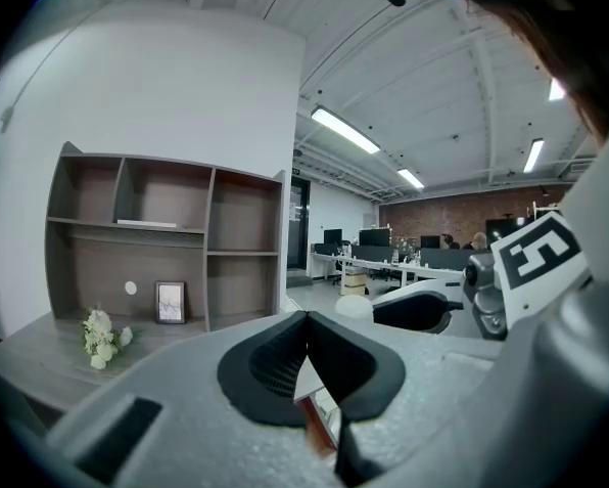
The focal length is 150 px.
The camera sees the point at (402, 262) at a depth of 7.2 ft.
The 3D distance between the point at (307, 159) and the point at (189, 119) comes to 10.5 ft.
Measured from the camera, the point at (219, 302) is 1.9 ft away.
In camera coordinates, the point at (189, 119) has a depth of 1.5 ft.
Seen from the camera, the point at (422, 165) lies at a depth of 9.4 ft.
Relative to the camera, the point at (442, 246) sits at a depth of 11.7 ft.
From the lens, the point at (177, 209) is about 1.6 ft away.
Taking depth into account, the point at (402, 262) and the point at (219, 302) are 8.2 ft apart.
